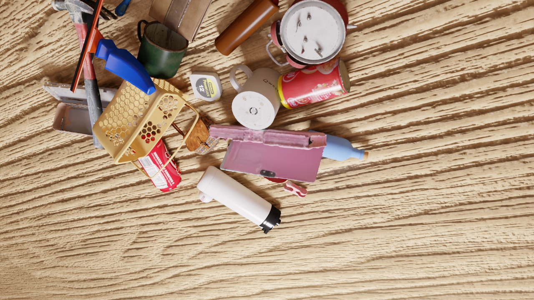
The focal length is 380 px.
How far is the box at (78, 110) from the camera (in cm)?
90.9
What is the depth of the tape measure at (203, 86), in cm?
81.1
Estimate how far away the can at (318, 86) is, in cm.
70.8
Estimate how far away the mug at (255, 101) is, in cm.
73.5
